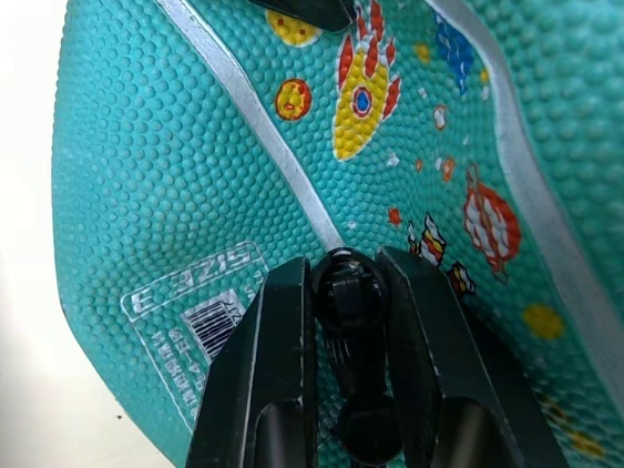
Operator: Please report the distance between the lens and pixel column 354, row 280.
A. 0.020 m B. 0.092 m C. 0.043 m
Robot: B.
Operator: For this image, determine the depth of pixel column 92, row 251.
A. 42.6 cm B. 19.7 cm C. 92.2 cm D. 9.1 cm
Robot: D.
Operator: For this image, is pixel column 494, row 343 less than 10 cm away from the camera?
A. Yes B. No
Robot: A.
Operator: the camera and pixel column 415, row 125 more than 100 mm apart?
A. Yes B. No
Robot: B.
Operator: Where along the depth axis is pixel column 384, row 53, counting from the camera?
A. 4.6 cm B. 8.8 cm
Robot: B.
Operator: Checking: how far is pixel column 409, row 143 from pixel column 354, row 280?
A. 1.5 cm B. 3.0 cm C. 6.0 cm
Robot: B.
